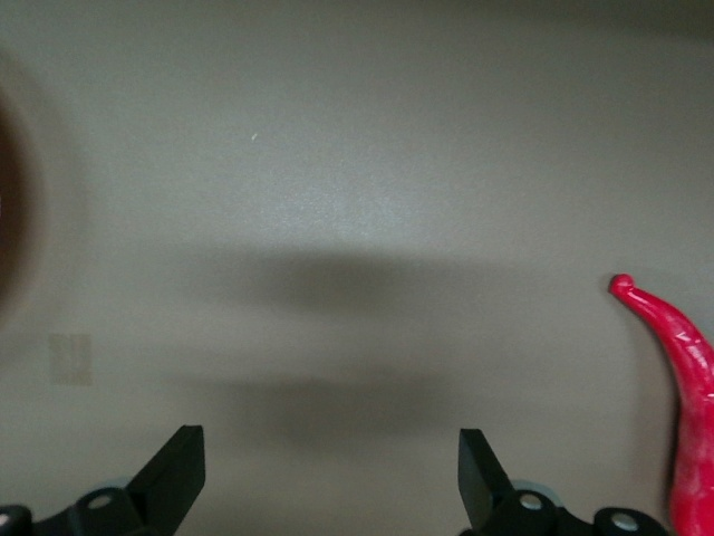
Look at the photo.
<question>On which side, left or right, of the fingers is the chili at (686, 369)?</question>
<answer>It's right for the chili at (686, 369).</answer>
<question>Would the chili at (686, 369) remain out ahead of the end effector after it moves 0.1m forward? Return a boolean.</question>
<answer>false</answer>
